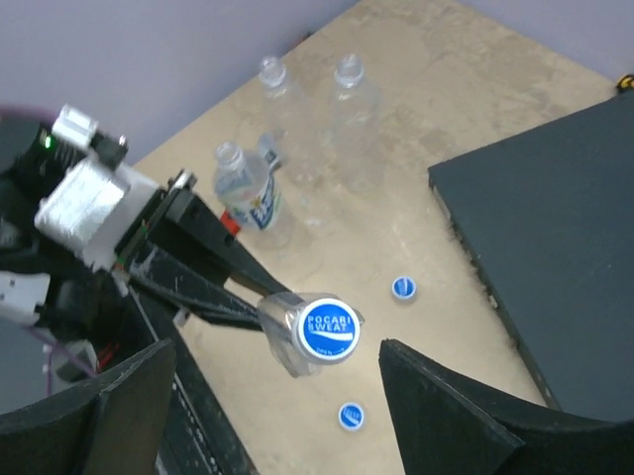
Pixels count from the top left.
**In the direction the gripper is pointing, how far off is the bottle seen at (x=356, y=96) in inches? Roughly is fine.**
15 inches.

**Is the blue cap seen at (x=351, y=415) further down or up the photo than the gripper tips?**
Down.

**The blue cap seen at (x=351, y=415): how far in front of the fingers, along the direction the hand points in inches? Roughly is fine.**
6 inches.

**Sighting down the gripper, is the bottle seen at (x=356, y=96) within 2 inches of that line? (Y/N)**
N.

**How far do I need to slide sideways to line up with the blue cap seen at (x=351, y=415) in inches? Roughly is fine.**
Right 3 inches.

